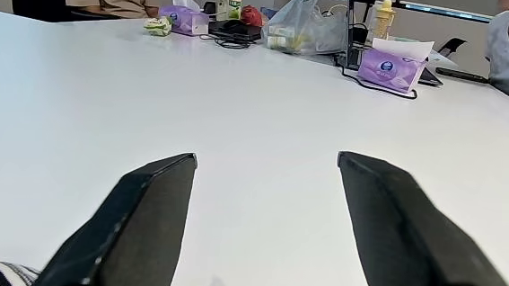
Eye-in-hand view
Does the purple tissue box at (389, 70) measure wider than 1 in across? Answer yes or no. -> Yes.
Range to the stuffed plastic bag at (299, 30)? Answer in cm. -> 78.3 cm or so.
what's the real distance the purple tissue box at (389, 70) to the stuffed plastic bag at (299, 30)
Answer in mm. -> Straight line: 303 mm.
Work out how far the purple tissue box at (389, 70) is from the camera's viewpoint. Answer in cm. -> Around 60.2 cm.
